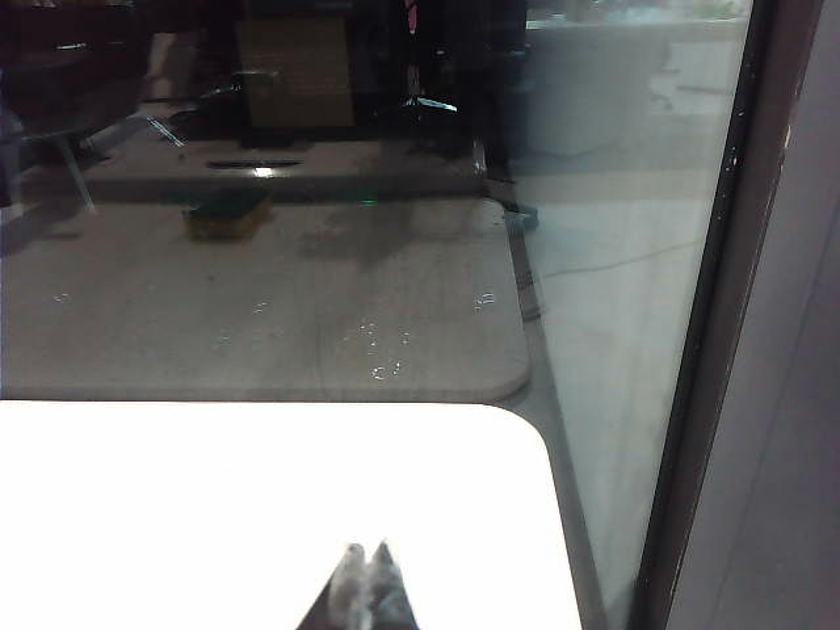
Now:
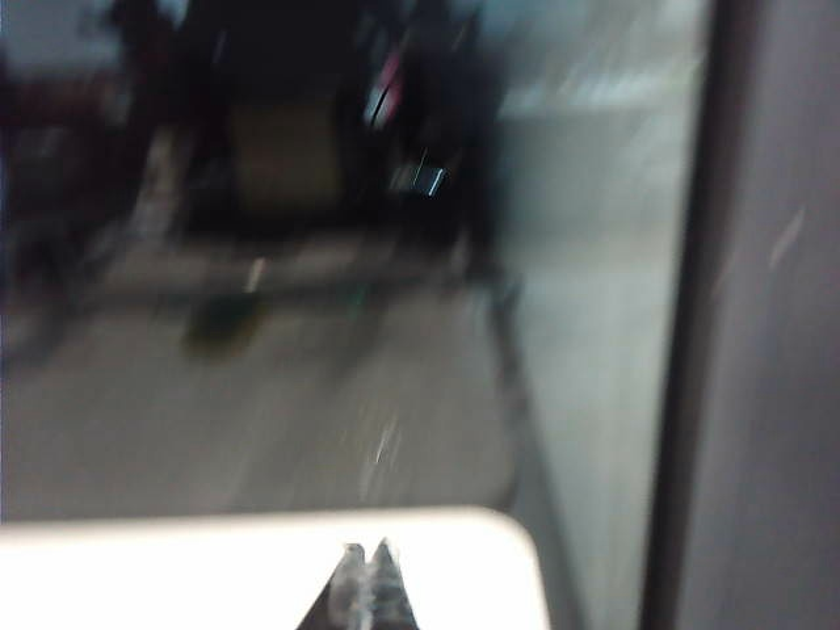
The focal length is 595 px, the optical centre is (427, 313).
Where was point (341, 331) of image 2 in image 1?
[350, 232]
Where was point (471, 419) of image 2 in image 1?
[484, 319]
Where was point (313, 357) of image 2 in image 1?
[319, 254]
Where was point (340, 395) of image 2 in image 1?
[348, 290]
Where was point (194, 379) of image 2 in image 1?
[196, 267]
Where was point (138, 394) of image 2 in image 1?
[137, 277]
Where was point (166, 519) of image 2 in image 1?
[165, 391]
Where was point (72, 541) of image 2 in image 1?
[68, 406]
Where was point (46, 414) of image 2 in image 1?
[41, 290]
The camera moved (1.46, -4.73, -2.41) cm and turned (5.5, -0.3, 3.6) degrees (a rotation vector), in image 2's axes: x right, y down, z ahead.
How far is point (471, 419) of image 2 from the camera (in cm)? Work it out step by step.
Same point in image 1: (484, 319)
Lens distortion: small
With the camera's turn undone = (484, 319) rotated by (-5.5, 0.3, -3.6) degrees = (490, 373)
Shift in y = 373 - 419 = -46 px
Pixels from centre = 373 - 313 = 60 px
Depth = (focal length * move down - pixels from centre * move ahead) / shift = (595 * (-4.73) - 60 * (-2.41)) / (-46) = (-2814.35 - (-144.6)) / (-46) = -2669.75 / (-46) = 58.0 cm
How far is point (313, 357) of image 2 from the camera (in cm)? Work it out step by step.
Same point in image 1: (319, 254)
Lens distortion: small
With the camera's turn undone = (319, 254) rotated by (-5.5, 0.3, -3.6) degrees = (321, 318)
Shift in y = 318 - 357 = -39 px
Pixels from centre = 318 - 313 = 5 px
Depth = (focal length * move down - pixels from centre * move ahead) / shift = (595 * (-4.73) - 5 * (-2.41)) / (-39) = (-2814.35 - (-12.05)) / (-39) = -2802.3 / (-39) = 71.9 cm
